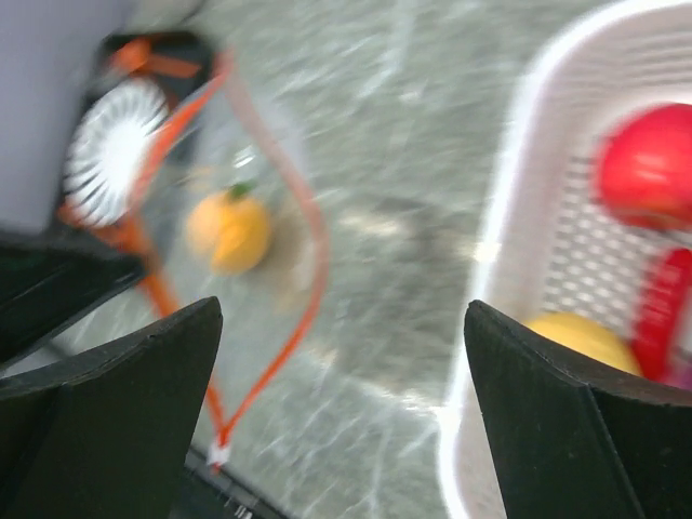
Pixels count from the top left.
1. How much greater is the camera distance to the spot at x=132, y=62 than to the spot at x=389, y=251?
about 21.1 centimeters
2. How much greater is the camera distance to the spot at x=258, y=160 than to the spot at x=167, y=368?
about 37.2 centimeters
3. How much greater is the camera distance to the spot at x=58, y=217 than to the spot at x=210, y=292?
about 14.0 centimeters
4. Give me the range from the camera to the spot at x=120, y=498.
about 8.9 centimeters
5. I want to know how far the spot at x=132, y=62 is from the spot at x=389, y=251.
about 49.3 centimeters
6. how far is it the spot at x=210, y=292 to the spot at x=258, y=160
about 16.1 centimeters
